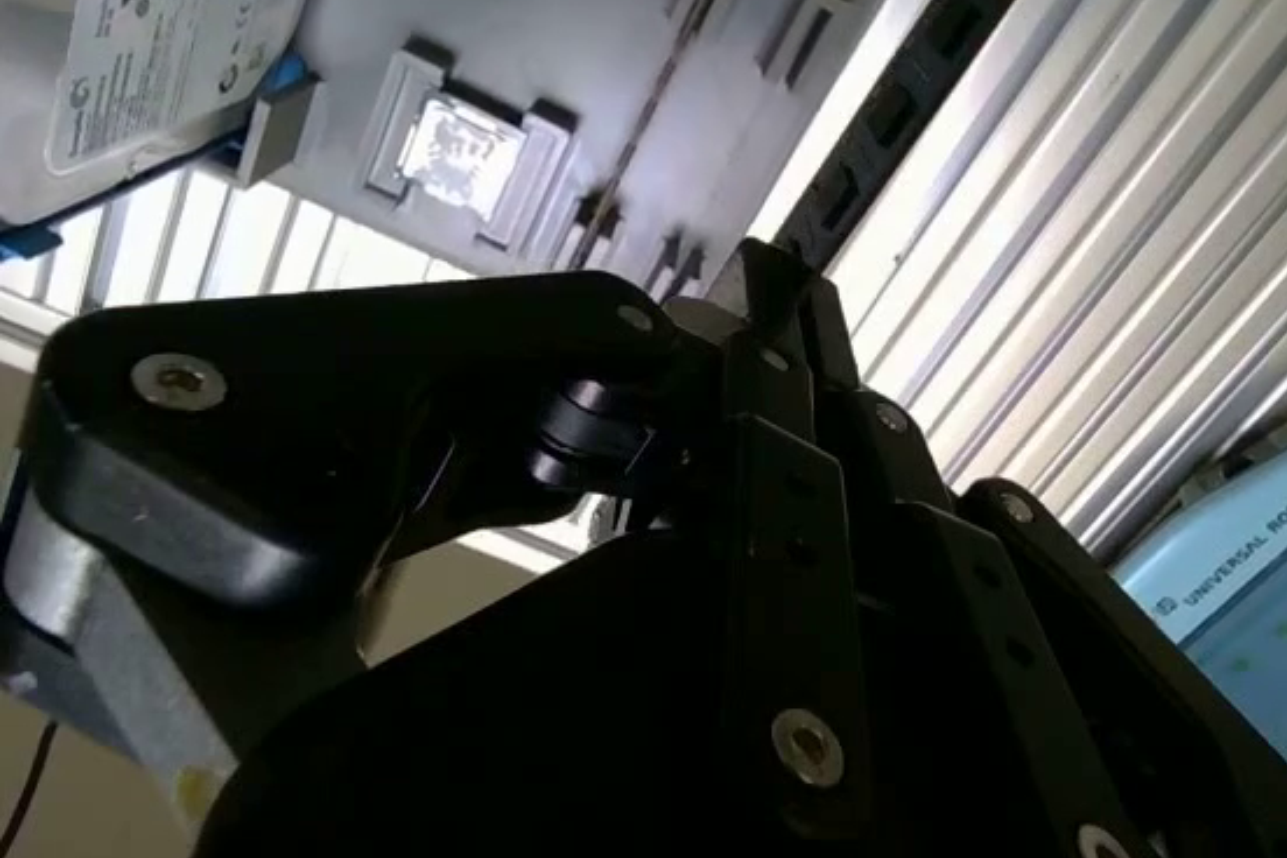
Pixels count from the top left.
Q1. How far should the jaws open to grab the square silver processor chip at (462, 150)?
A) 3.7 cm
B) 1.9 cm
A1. A

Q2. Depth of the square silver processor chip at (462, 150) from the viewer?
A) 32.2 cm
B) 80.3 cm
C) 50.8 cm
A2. A

